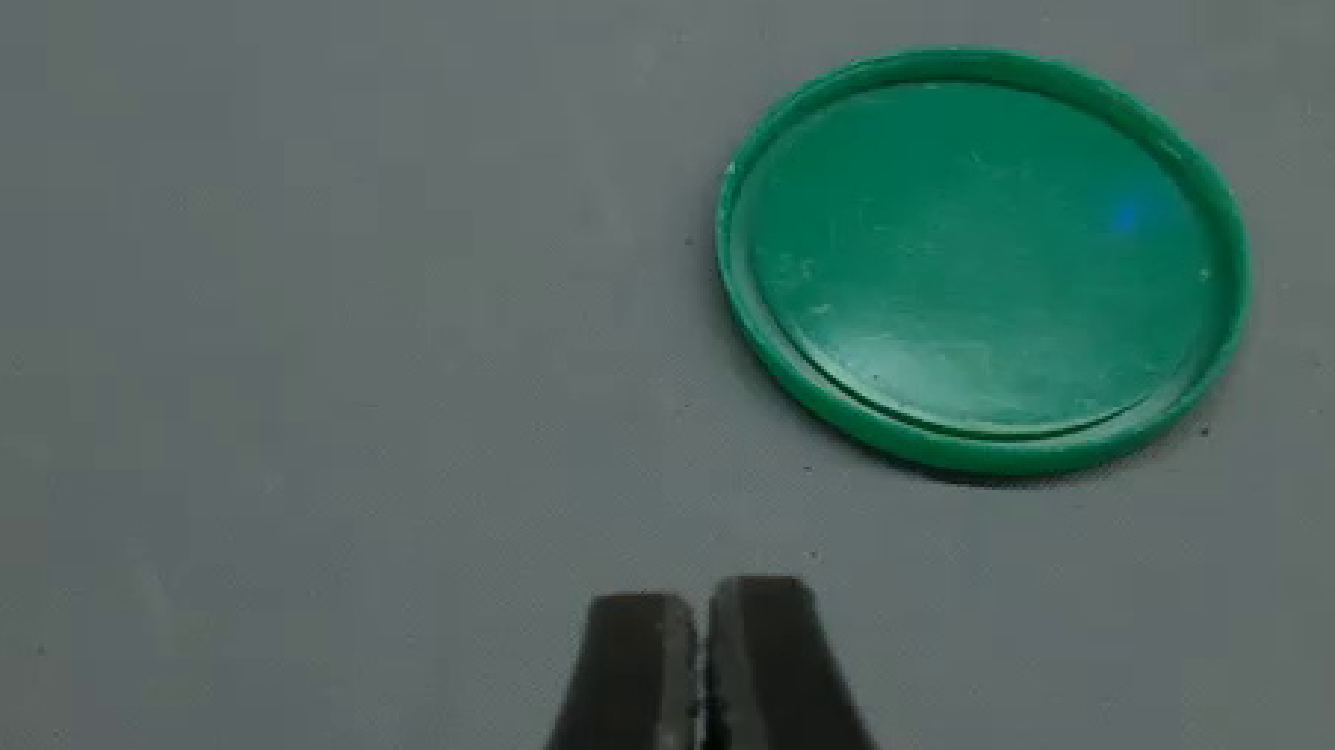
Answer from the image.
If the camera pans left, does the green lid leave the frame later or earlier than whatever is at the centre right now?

earlier

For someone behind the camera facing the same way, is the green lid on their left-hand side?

no

